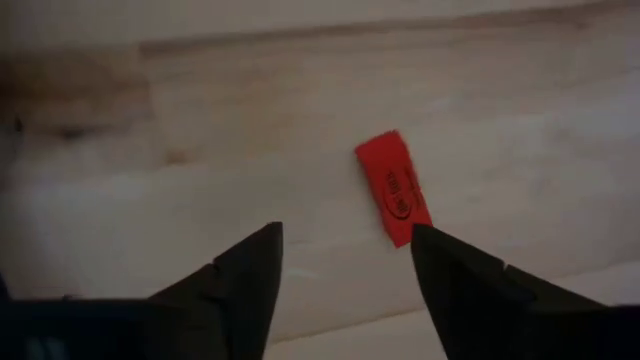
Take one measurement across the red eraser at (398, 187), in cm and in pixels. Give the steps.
Physical size ≈ 2.2 cm
Endpoints: (374, 197), (417, 180)
Size in the image = √((417 - 374)² + (197 - 180)²) = 46 px
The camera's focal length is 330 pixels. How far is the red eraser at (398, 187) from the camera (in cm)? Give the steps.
Distance from the camera = focal length · physical size / size in the image = 330 · 2.2 / 46 = 15.8 cm
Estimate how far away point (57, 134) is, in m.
0.120
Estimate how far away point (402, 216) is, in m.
0.154
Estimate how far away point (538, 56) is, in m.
0.154
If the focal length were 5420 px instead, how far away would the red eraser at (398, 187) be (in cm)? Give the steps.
Distance from the camera = focal length · physical size / size in the image = 5420 · 2.2 / 46 = 259.2 cm
